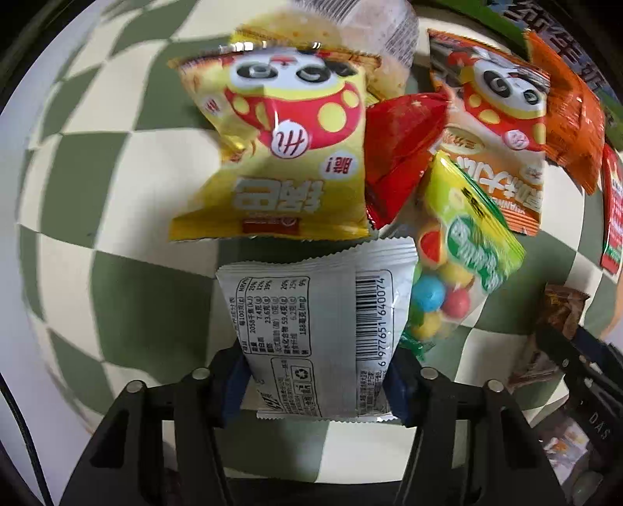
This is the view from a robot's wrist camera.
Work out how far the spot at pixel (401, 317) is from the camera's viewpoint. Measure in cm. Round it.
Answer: Approximately 7 centimetres.
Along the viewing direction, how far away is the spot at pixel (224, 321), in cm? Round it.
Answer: I'd estimate 11 centimetres.
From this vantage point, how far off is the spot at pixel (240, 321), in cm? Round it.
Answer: 8 centimetres from the camera.
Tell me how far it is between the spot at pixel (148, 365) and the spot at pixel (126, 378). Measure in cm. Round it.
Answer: Just about 3 centimetres.
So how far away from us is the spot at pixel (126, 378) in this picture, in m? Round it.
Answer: About 0.11 metres from the camera.
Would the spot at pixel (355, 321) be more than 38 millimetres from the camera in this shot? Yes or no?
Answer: yes
